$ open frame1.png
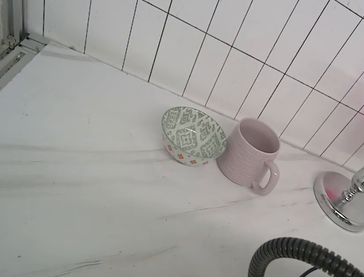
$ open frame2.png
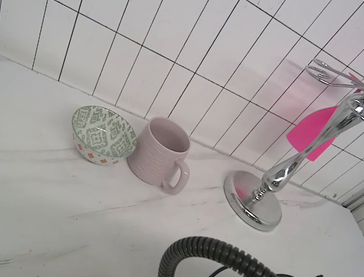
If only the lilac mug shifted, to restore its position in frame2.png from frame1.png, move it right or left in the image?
left

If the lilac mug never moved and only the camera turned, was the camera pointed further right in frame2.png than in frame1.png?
yes

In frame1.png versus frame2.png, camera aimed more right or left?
left

